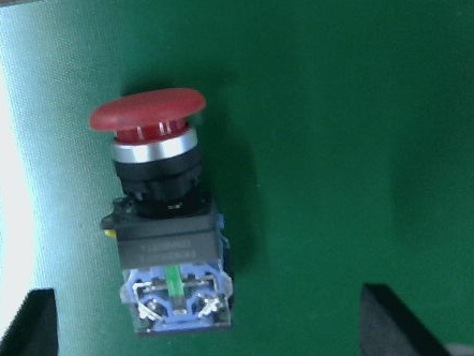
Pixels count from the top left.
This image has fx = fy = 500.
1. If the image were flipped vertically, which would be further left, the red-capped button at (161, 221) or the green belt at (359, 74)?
the red-capped button
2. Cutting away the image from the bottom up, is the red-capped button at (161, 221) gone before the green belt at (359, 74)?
yes
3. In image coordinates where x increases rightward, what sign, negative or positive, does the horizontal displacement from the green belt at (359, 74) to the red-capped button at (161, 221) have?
negative
